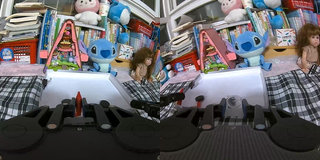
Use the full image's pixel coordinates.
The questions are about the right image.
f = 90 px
The point at <175, 91> appears at a camera distance of 38.1 centimeters.
From the lens, the black disc at <199, 98> is about 29.8 centimeters away.
The z-distance from the camera to the point at <173, 79> is 52.3 centimeters.
The depth of the point at <210, 18> exceeds that of the point at <299, 51> by 25.7 centimeters.
In the real scene, the black disc at <199, 98> and the point at <251, 74> are separated by 22.7 centimeters, point to point.
The camera sees the point at <209, 56> at a depth of 43.4 centimeters.
A string stretched from the point at <209, 56> to the point at <173, 79> would measure 34.8 centimeters.
The distance of the point at <210, 18> from the point at <175, 91> is about 66.9 centimeters.
